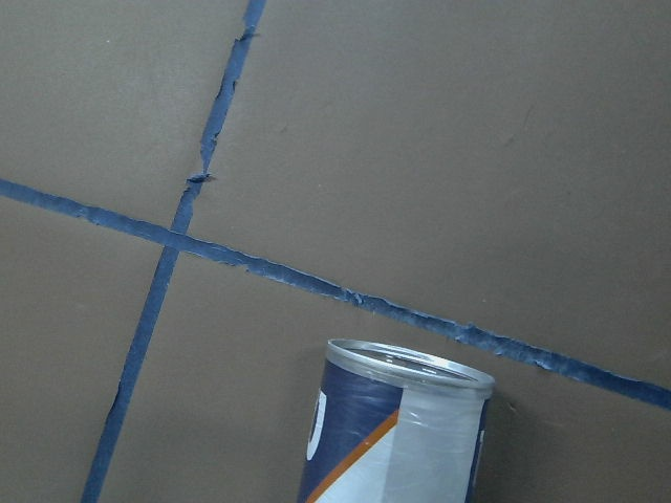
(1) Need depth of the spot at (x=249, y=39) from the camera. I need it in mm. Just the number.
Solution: 290
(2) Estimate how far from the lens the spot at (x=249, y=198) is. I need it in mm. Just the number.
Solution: 280
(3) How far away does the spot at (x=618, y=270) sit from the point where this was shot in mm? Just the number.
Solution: 250
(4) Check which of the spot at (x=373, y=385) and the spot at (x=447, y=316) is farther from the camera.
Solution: spot at (x=447, y=316)
